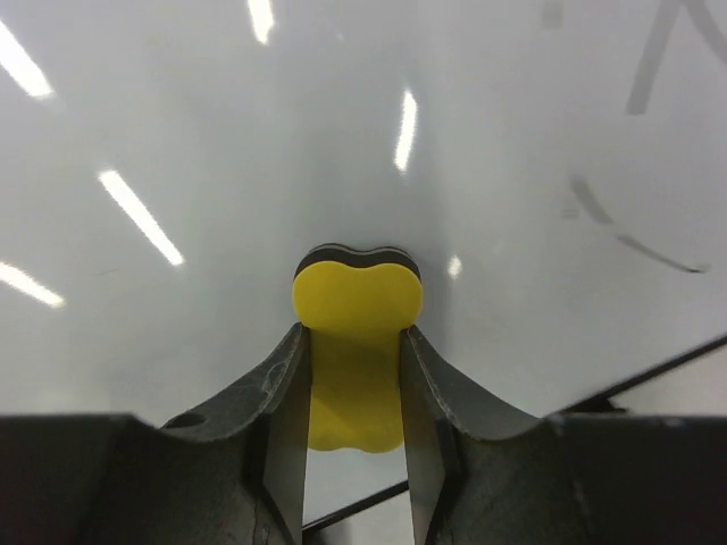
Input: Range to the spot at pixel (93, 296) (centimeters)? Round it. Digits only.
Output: 15
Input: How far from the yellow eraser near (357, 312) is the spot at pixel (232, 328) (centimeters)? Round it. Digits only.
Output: 5
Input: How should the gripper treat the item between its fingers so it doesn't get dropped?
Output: Hold it steadily and gently
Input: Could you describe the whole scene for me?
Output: Two dark gripper fingers come in from the bottom of the view, with a yellow object that has a dark backing between them. Behind it is a glossy, pale grey-white surface with bright streaks of reflected light and some dark marks toward the right. A dark edge runs diagonally across the lower part of the scene.
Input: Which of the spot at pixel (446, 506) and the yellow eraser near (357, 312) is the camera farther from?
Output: yellow eraser near (357, 312)
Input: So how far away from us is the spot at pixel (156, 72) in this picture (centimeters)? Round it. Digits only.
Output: 13
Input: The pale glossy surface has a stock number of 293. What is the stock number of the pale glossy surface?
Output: It is 293
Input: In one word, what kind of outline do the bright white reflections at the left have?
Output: Elongated
